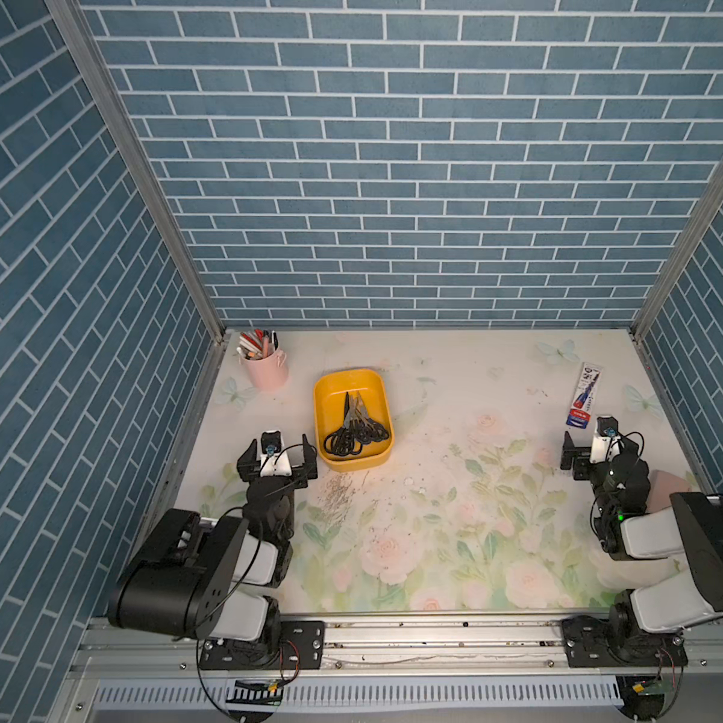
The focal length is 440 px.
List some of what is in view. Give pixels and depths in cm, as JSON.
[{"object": "pink pen holder cup", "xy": [267, 372], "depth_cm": 106.3}, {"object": "pens in pink cup", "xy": [258, 344], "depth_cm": 106.3}]
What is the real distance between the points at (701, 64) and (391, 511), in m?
1.006
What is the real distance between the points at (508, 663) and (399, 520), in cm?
30.5
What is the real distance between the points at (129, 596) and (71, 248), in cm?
59.0
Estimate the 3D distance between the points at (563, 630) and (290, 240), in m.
0.981
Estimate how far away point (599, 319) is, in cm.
125.9
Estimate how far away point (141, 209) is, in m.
0.941
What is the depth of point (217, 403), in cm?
108.1
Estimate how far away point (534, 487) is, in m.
0.942
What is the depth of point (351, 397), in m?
1.084
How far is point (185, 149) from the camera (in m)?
0.891
